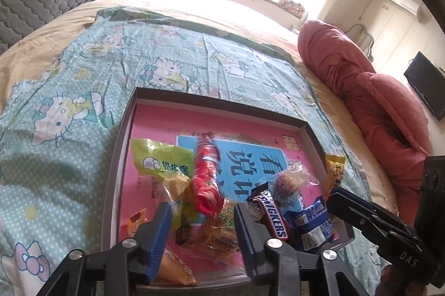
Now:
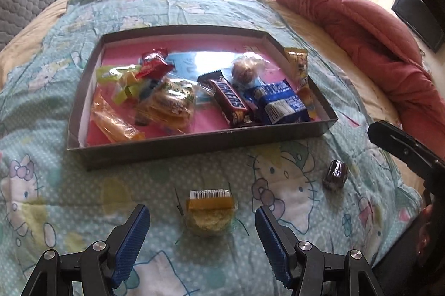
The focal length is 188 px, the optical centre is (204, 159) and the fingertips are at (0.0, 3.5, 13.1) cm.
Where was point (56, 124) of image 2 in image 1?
[70, 205]
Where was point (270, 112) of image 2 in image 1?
[306, 240]
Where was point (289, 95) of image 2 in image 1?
[324, 219]
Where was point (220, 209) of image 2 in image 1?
out of view
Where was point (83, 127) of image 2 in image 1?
[113, 236]
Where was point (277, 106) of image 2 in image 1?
[313, 235]
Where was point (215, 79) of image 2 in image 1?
[262, 196]
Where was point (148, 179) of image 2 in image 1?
out of view
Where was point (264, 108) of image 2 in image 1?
[300, 235]
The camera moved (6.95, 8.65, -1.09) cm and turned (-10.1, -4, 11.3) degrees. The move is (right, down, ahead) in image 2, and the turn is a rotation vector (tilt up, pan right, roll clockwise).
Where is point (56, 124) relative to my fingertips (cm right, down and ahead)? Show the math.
In image 1: (70, 205)
Lens distortion: too large to triangulate
Estimated depth ≈ 17.2 cm
Right of the camera ≈ -17.9 cm
Down from the camera ≈ -4.3 cm
Offset = (right, down, depth) - fingertips = (-17.9, -4.3, 17.2) - (0.0, 3.5, 13.1) = (-17.9, -7.8, 4.1) cm
If I closed now, would that point be between the fingertips? no
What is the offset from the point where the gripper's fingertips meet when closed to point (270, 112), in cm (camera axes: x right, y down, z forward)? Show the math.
In image 1: (306, 240)
Lens distortion: too large to triangulate
Estimated depth ≈ 18.7 cm
Right of the camera ≈ 7.1 cm
Down from the camera ≈ -5.1 cm
Offset = (right, down, depth) - fingertips = (7.1, -5.1, 18.7) - (0.0, 3.5, 13.1) = (7.1, -8.6, 5.6) cm
If I closed now, would that point be between the fingertips? no
